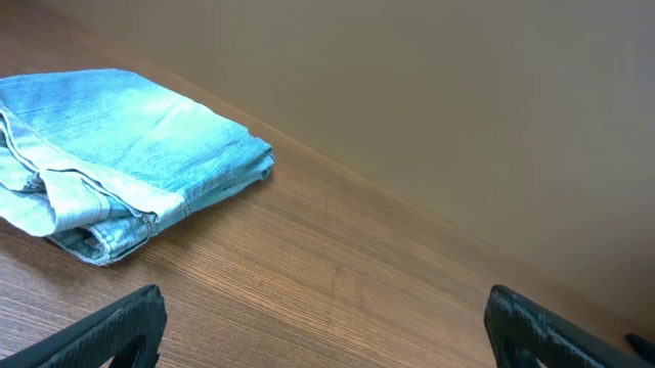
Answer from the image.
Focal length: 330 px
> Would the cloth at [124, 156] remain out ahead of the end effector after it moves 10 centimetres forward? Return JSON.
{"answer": true}
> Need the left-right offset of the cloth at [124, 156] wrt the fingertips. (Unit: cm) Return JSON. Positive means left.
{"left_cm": 19.8}
